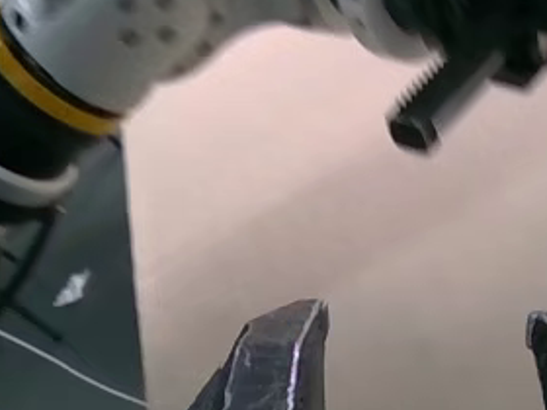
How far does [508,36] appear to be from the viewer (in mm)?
188

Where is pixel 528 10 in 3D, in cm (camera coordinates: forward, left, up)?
(18.2, -6.2, 4.7)

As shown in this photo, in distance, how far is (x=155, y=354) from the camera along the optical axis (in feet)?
1.032

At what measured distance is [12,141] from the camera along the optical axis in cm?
26.8

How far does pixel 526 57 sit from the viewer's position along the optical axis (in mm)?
198

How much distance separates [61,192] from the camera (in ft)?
0.968

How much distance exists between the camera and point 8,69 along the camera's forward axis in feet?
0.838

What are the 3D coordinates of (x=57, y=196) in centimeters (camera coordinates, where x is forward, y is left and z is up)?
(29.4, 7.8, 0.3)

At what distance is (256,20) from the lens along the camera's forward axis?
254 mm

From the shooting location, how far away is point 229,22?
253mm

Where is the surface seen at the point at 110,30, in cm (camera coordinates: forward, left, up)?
(24.5, 4.9, 5.3)

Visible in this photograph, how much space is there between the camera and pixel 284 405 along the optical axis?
68 mm
